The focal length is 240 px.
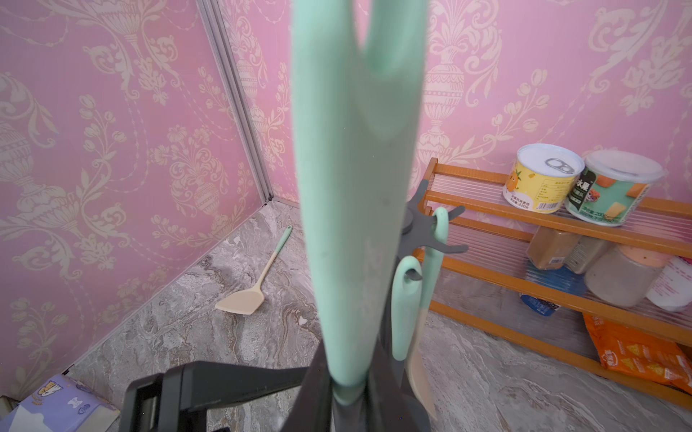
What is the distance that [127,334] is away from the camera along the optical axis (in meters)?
0.554

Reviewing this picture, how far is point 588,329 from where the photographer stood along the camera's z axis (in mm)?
466

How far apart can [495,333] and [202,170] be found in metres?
0.843

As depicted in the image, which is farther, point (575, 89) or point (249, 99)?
point (249, 99)

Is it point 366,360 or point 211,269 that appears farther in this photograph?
point 211,269

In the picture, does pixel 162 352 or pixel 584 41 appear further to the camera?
pixel 162 352

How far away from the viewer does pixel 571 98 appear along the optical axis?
39.5cm

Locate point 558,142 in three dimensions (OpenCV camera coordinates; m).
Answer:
(0.380, -0.116, 0.435)

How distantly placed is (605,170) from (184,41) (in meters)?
0.858

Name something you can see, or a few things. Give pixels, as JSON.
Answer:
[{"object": "spatula", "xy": [348, 188]}]

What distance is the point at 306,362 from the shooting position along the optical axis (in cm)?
48.4

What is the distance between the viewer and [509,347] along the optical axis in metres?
0.485

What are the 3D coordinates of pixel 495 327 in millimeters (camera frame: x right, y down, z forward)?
(303, 220, 494)

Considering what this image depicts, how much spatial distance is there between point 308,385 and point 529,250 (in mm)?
514

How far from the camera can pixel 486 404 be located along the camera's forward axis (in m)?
0.419

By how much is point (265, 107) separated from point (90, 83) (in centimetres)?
37.5

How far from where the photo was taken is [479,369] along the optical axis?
0.459m

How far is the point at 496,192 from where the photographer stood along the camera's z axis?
0.387 meters
